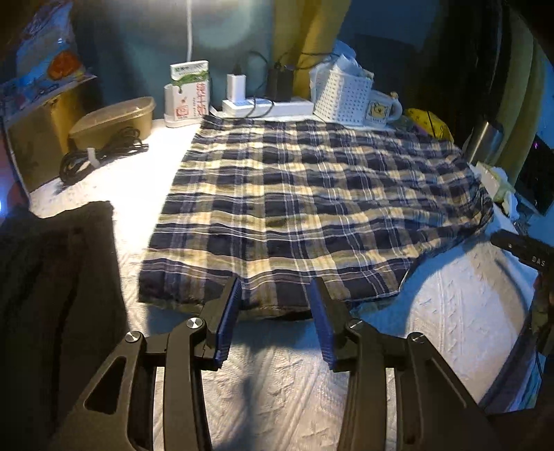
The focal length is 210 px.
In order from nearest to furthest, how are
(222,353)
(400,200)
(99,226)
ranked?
(222,353) < (99,226) < (400,200)

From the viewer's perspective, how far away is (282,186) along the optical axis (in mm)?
206

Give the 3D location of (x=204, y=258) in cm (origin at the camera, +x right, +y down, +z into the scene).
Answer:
(-4.7, 2.0, 13.7)

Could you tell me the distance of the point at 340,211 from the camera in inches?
7.39

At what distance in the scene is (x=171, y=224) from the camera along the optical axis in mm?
155

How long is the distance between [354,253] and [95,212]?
0.224 metres

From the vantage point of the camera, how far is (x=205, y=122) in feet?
0.919

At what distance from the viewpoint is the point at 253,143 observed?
255 mm

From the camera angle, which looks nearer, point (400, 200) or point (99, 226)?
point (99, 226)

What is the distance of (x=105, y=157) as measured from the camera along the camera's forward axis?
22.5cm

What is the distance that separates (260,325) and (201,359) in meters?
0.067

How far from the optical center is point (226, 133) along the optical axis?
266 mm

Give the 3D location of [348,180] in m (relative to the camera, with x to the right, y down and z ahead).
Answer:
(0.083, -0.054, 0.221)

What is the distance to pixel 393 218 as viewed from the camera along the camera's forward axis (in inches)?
7.17

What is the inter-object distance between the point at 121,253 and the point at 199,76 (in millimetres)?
299

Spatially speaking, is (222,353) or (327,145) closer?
(222,353)

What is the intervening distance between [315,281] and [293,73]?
1.357 feet

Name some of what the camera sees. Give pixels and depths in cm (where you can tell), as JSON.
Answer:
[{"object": "dark cloth", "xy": [52, 277]}, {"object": "white textured cloth", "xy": [277, 381], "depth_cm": 10.3}, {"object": "mug", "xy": [384, 107], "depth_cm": 37.0}, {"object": "gold lidded tub", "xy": [114, 117], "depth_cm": 22.1}, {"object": "plaid pants", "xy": [305, 194], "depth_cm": 20.2}, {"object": "white perforated basket", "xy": [342, 97], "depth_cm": 33.3}]
